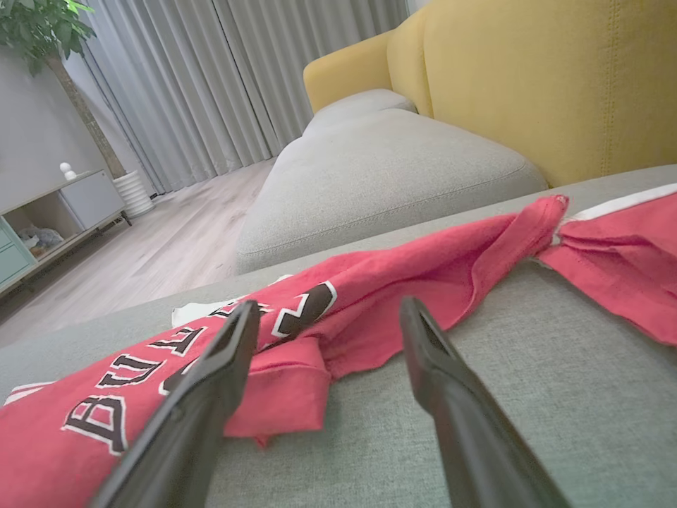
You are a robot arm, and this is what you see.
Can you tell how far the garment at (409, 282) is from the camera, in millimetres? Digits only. 237
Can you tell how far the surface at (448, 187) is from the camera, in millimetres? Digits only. 595
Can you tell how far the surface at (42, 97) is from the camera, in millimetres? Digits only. 2709
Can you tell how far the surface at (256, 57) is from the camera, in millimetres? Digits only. 3297
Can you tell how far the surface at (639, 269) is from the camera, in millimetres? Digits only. 185
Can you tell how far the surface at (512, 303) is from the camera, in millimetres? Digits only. 230
